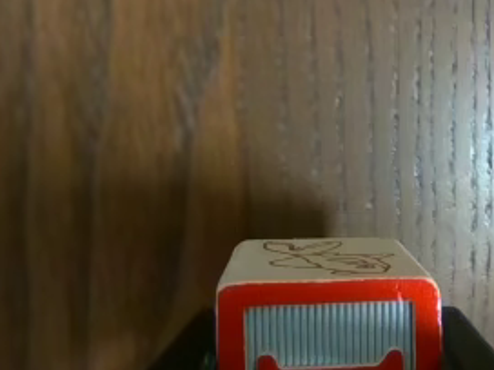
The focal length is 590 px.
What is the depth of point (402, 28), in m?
0.12
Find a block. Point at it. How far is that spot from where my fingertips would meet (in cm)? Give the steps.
Where the fingertips would meet: at (320, 339), depth ~ 9.5 cm
Block: at (327, 301), depth ~ 7.6 cm
Forward = object depth - fingertip depth = 7.6 - 9.5 = -1.9 cm
Right of the fingertips ~ 0.1 cm
Down from the fingertips ~ -1.2 cm
Straight-line distance = sqrt(forward**2 + right**2 + down**2) = sqrt((-1.9)**2 + 0.1**2 + (-1.2)**2) = 2.2 cm
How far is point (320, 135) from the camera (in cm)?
11.8
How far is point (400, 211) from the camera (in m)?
0.12
